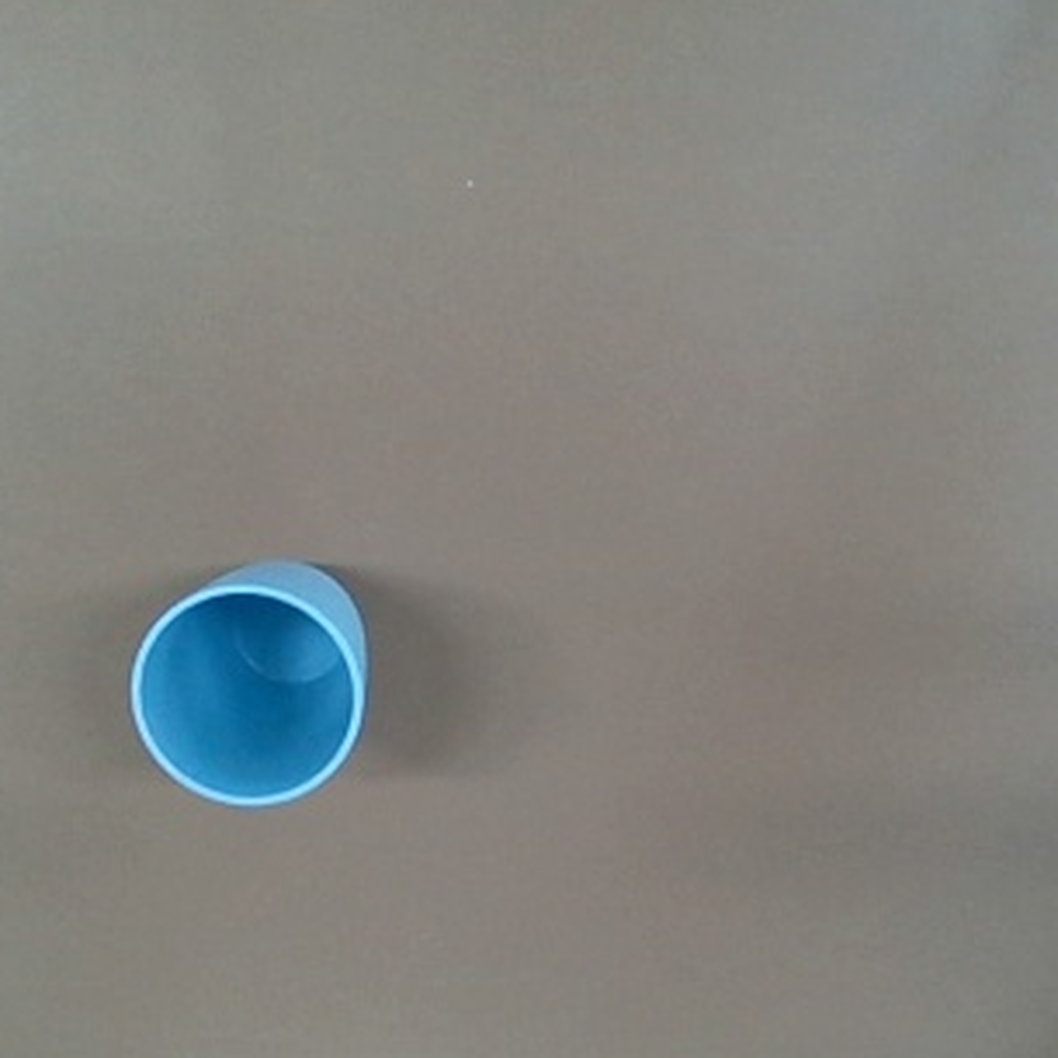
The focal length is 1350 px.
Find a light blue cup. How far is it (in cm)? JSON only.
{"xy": [251, 664], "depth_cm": 56.2}
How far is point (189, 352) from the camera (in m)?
0.535
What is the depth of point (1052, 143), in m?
0.515
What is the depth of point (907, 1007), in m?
0.601
